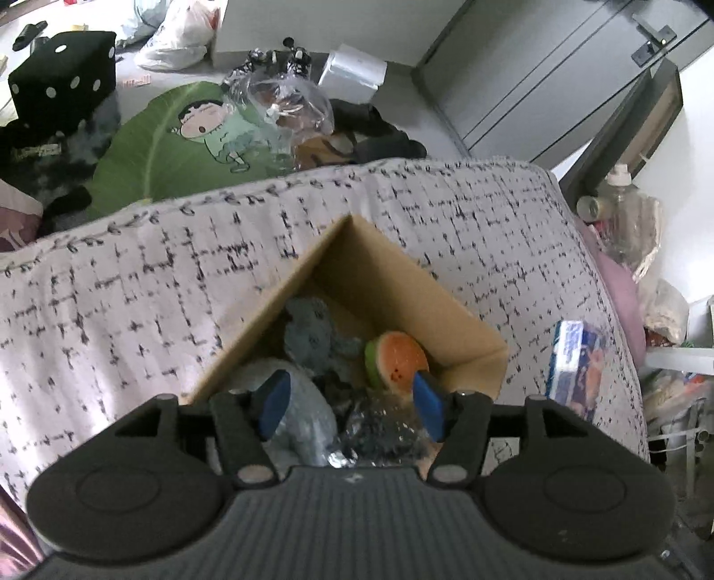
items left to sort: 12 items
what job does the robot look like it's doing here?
it seems to be moving items into or out of a box on the bed.
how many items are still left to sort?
there are 12 items left to sort.
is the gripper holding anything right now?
nothing that can be seen
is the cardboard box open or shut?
open
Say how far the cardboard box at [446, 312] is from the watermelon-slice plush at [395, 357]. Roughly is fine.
approximately 5cm
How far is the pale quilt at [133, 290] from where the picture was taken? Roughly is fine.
approximately 21cm
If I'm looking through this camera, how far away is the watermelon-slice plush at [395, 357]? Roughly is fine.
approximately 24cm
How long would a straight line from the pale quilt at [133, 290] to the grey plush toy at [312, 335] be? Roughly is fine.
approximately 14cm
